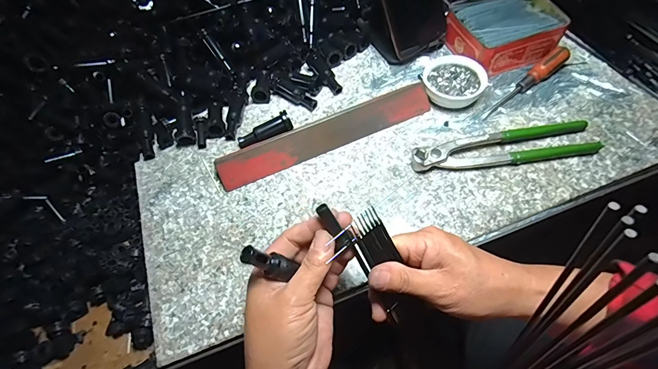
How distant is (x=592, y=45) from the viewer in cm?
46.9

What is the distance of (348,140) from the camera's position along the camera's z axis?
421mm

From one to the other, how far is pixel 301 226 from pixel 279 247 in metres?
0.023

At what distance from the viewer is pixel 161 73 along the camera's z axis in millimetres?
467

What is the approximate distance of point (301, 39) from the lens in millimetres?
489

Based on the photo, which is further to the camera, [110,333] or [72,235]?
[72,235]

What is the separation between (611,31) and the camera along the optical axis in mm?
458

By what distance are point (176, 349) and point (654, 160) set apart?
516mm

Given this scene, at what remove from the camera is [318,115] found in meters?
0.448

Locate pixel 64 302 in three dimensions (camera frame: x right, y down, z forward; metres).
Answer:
(-0.260, 0.116, 0.350)

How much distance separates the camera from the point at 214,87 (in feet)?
1.449

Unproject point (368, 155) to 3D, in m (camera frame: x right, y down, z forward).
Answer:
(0.046, -0.033, 0.408)

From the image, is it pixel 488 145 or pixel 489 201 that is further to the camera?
pixel 488 145

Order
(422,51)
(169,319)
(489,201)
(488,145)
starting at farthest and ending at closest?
(422,51), (488,145), (489,201), (169,319)

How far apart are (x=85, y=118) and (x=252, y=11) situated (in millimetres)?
250

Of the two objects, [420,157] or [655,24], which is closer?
[420,157]

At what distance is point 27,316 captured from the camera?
34.1cm

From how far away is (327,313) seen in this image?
28.2cm

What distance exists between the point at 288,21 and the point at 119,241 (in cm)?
34.9

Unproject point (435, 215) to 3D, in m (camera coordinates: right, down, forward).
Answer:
(0.109, 0.032, 0.363)

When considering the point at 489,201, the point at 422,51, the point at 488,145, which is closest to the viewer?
the point at 489,201

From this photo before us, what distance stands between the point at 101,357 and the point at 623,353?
0.443 meters

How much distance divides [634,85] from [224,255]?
0.521 meters
